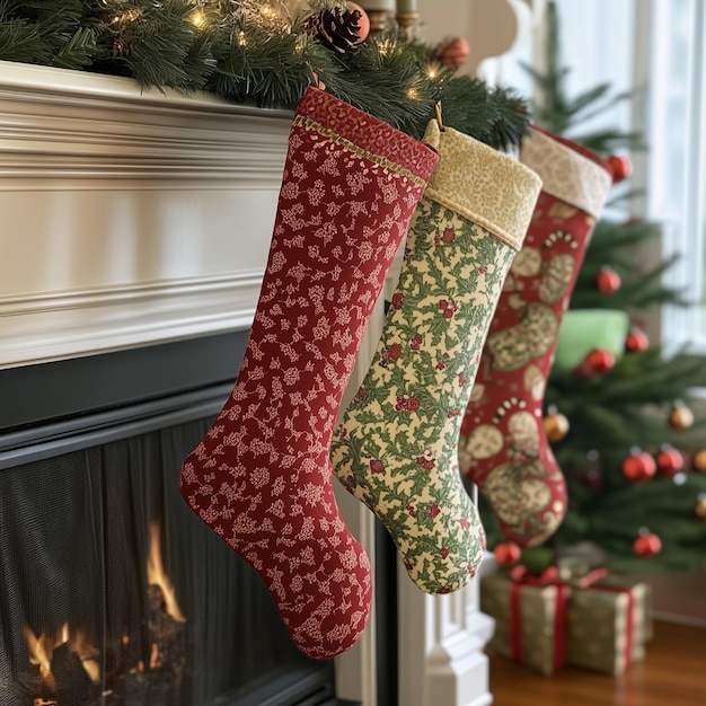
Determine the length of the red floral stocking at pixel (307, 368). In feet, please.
around 1.6 feet
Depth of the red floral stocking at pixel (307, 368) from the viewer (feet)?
5.0 feet or so.
